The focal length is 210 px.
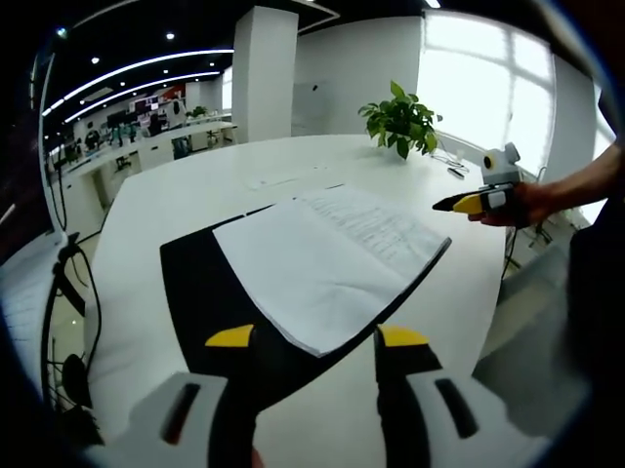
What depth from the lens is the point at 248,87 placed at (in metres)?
2.078

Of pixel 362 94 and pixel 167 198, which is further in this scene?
pixel 362 94

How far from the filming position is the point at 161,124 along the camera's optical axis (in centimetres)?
295.5

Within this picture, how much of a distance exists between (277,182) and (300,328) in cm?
42.1

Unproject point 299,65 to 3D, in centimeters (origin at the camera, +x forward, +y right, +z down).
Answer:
(280.3, -28.8, -306.0)

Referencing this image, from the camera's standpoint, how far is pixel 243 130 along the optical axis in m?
2.518

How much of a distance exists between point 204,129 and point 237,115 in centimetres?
74.8

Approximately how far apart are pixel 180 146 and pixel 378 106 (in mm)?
4230

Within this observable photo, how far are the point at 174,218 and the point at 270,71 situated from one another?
2.807 meters

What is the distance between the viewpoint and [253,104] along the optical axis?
227.4cm

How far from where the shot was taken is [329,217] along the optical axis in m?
0.392

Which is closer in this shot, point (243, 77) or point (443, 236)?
point (443, 236)

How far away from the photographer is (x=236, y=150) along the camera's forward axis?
0.868m

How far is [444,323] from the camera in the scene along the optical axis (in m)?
0.220

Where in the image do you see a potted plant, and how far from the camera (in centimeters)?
[400,117], 77.9 centimeters

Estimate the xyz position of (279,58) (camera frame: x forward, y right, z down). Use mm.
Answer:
(2051, -491, -2434)

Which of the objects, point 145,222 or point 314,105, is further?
point 314,105

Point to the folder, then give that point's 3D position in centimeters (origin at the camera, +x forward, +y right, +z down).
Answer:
(196, 293), at (23.8, -16.0, 8.1)

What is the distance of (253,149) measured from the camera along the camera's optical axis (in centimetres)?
87.7
